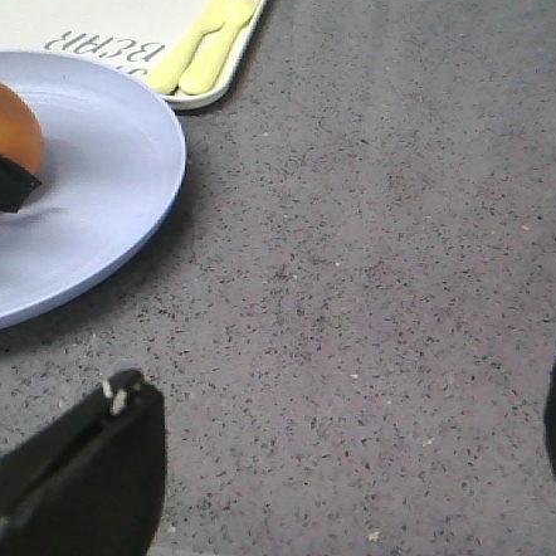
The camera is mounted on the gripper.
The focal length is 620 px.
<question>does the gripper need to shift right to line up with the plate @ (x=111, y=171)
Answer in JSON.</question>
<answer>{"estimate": false}</answer>
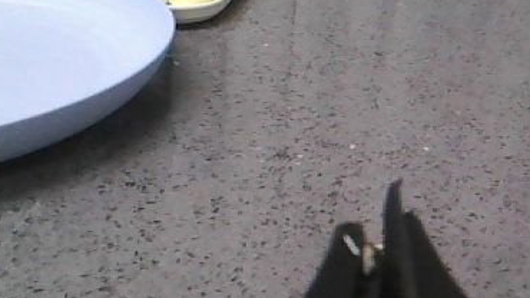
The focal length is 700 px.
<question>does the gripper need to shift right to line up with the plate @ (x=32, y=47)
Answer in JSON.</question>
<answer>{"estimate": false}</answer>
